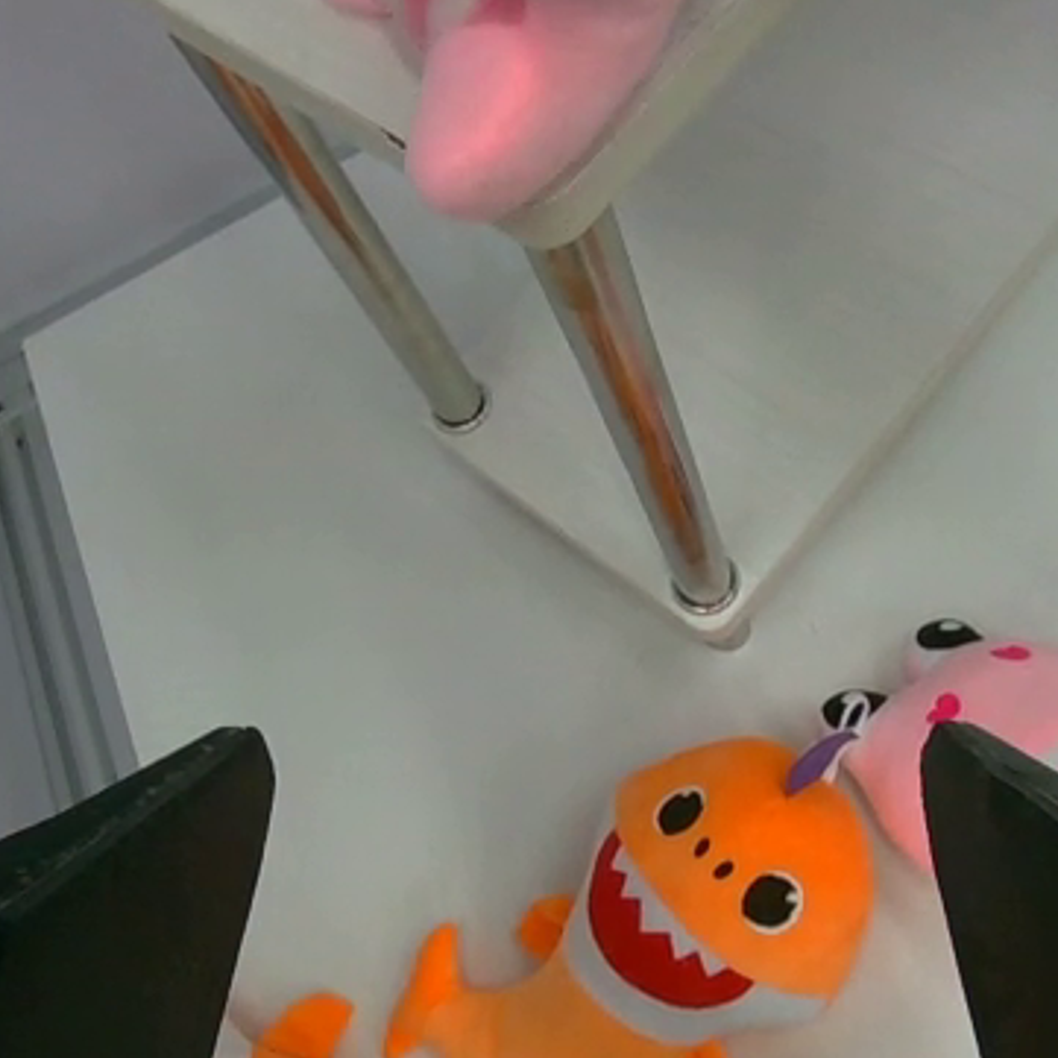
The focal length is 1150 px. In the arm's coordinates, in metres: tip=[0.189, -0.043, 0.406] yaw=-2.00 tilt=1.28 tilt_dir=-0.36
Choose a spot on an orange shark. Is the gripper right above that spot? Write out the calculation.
Orange shark: pixel (701, 912)
Where the gripper would land: (802, 976)
Error right in the picture ≈ -0.035 m
Error up in the picture ≈ 0.023 m
Picture right, in the arm's axes = (cos(yaw), sin(yaw)) = (cos(-2.00), sin(-2.00)) = (-0.416, -0.909)
Picture up, in the arm's axes = (-sin(yaw), cos(yaw)) = (0.909, -0.416)
Move = error right × picture right + error up × picture up = -0.035 × (-0.416, -0.909) + 0.023 × (0.909, -0.416) = (0.035, 0.022) m
New position = tip + move = (0.189, -0.043) + (0.035, 0.022) = (0.224, -0.021) m
Length of the move = √(0.035² + 0.022²) = 0.041 m
Lined up (within 0.02 m)? 0.041 ≥ 0.02, so no
